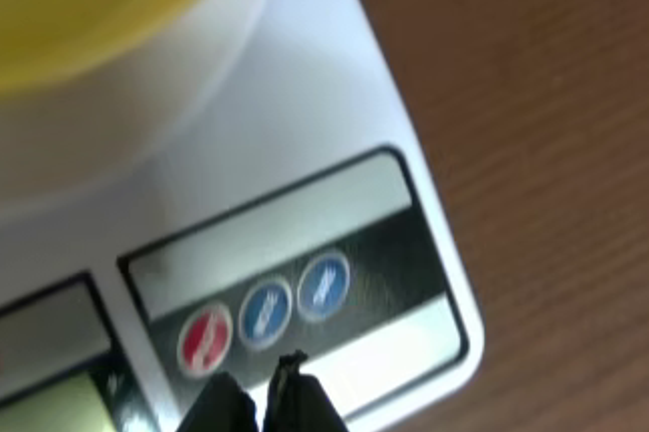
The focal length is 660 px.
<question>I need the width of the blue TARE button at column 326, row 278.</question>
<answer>0.011 m</answer>
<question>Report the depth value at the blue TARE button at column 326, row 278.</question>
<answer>Close to 0.146 m.</answer>
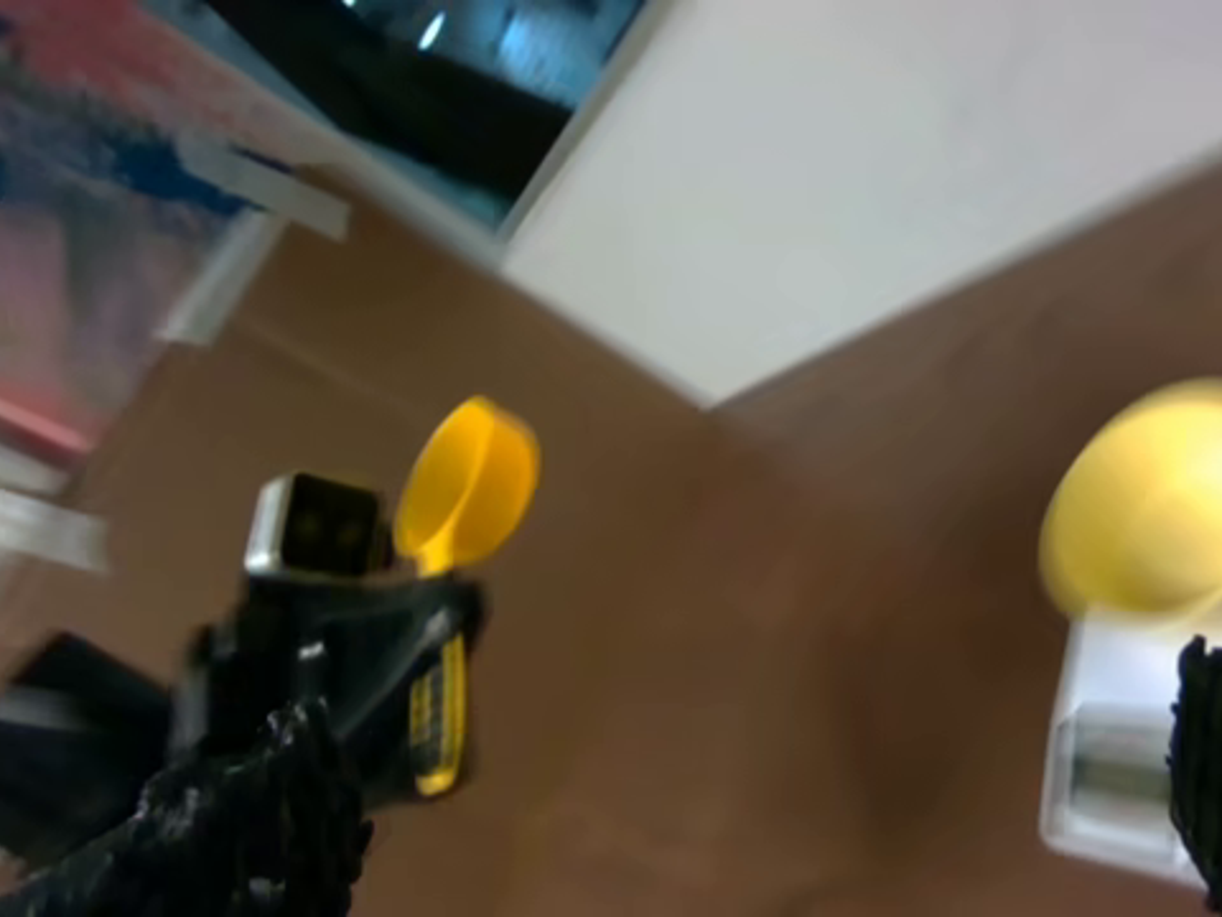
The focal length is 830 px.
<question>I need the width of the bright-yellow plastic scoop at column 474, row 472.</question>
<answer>0.068 m</answer>
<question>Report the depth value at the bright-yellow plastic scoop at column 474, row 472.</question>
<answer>Close to 0.309 m.</answer>
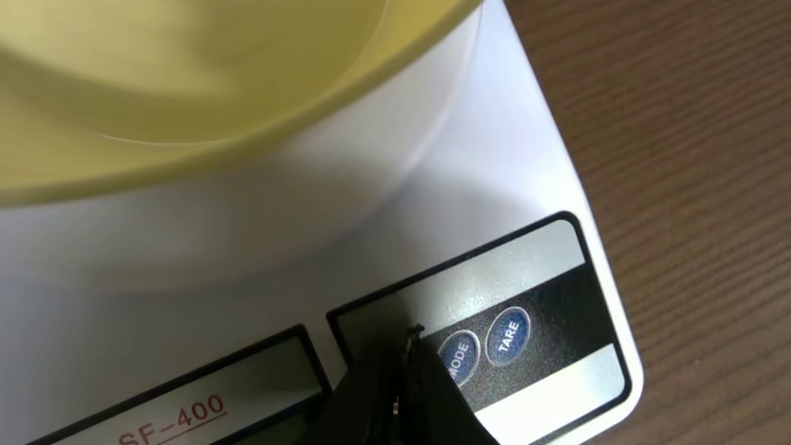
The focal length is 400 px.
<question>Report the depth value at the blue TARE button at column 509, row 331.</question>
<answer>Close to 0.101 m.</answer>
